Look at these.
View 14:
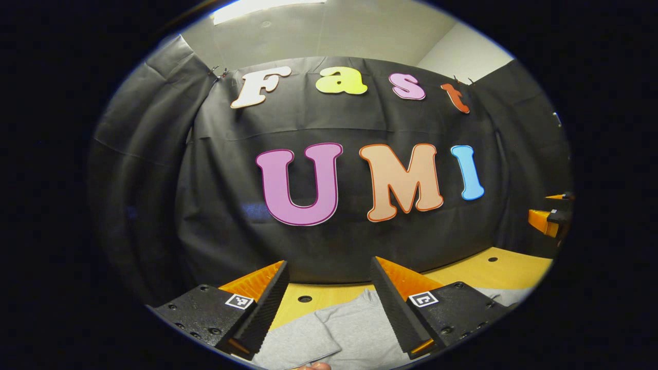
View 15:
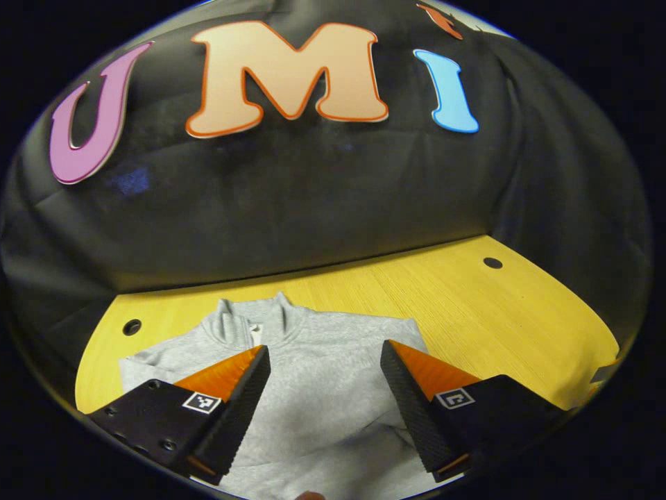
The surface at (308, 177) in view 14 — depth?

Maybe 572 millimeters.

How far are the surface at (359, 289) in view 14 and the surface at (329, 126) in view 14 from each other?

About 725 millimeters.

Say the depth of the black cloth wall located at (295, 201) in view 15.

Around 375 millimeters.

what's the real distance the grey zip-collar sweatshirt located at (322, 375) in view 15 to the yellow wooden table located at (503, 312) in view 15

Estimated: 351 millimeters.

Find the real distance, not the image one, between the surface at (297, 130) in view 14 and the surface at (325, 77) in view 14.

Around 357 millimeters.

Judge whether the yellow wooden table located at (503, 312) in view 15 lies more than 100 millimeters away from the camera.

yes

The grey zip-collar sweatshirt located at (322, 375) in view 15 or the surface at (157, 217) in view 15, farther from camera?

The farther one is the surface at (157, 217) in view 15.

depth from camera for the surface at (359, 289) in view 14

The depth is 518 millimeters.

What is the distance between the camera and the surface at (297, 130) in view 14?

Looks like 584 millimeters.

